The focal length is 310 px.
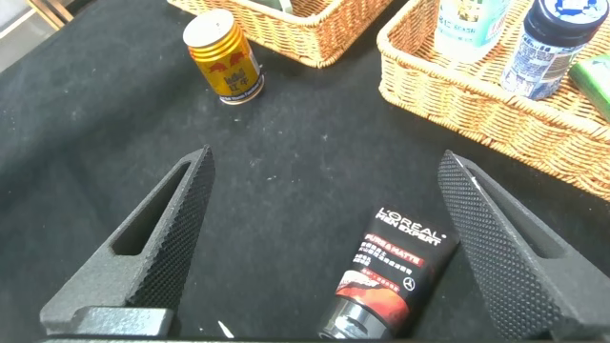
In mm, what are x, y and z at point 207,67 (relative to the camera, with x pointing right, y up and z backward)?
(-108, 120, -347)

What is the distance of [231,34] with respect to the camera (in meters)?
0.33

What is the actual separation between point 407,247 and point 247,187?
6.82 inches

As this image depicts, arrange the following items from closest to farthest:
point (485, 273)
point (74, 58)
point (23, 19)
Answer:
point (485, 273) < point (74, 58) < point (23, 19)

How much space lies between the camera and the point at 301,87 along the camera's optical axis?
388 millimetres

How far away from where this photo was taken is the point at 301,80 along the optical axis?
0.39 meters

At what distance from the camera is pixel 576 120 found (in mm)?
209

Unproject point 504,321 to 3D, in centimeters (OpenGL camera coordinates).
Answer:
(5.3, -3.9, -8.1)

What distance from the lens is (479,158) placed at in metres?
0.29

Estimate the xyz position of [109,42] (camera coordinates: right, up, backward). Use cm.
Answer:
(-34.8, 23.7, -54.9)

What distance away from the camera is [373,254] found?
0.24 meters

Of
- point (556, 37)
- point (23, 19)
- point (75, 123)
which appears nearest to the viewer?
point (556, 37)

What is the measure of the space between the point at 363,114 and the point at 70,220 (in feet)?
1.21

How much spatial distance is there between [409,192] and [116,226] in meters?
0.32

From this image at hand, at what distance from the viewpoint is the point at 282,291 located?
0.27 metres

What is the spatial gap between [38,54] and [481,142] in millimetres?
763

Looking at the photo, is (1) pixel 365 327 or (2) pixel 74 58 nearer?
(1) pixel 365 327

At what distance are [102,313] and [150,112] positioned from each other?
1.405ft

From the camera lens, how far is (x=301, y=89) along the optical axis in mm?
387

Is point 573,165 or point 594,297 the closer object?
point 594,297

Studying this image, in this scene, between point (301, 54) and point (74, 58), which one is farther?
point (74, 58)

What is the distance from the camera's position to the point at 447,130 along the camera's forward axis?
0.31m

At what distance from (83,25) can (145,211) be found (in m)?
0.72
